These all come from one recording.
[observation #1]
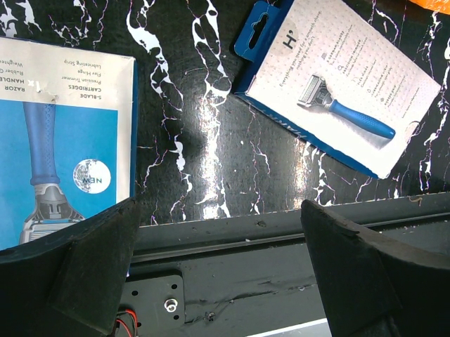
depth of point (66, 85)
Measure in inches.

approx. 8 inches

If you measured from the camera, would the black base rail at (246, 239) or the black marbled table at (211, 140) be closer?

the black marbled table

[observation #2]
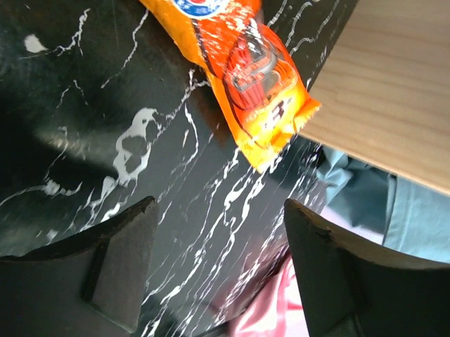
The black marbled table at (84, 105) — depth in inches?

approx. 4 inches

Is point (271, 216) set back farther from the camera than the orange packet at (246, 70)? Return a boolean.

true

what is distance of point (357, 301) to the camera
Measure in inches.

approx. 3 inches

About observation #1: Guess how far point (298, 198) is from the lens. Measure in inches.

approx. 12 inches

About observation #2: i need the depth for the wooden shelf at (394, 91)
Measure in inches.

approx. 10 inches

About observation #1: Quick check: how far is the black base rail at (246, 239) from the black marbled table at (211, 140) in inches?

approx. 5 inches

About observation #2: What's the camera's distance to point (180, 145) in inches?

approx. 7 inches

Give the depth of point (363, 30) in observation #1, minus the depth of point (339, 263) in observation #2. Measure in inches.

6 inches

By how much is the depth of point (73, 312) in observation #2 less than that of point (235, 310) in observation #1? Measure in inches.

10 inches

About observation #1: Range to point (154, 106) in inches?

approx. 10 inches

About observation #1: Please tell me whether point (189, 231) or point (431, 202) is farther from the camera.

point (431, 202)

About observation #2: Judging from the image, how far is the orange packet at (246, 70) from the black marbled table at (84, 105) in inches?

approx. 3 inches

